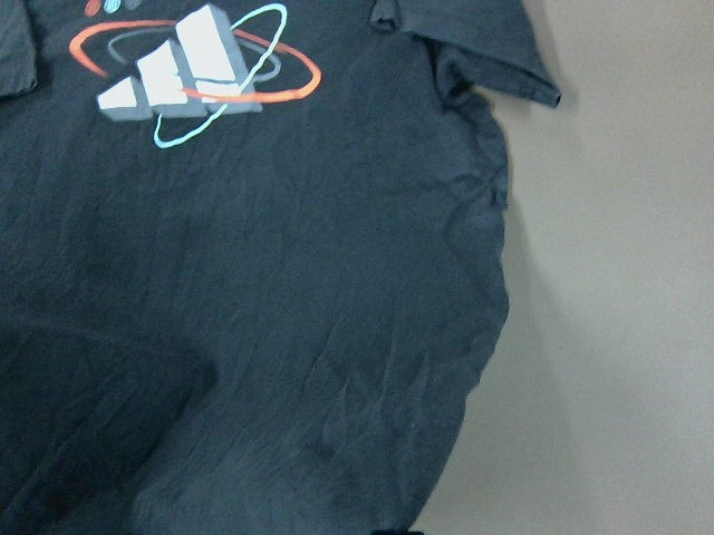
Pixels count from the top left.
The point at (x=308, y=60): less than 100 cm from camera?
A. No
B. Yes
B. Yes
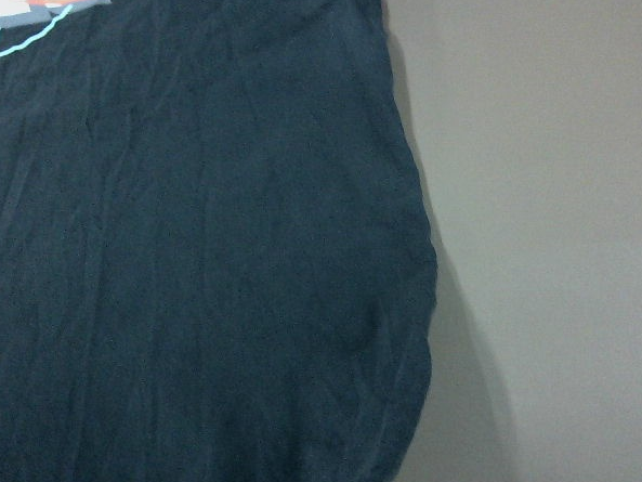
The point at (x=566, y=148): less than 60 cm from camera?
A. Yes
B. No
A. Yes
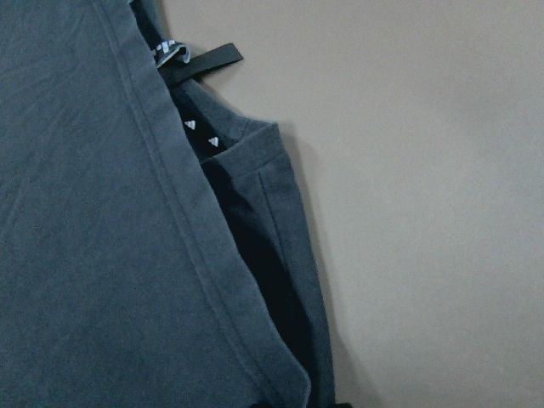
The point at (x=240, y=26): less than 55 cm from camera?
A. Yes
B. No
A. Yes
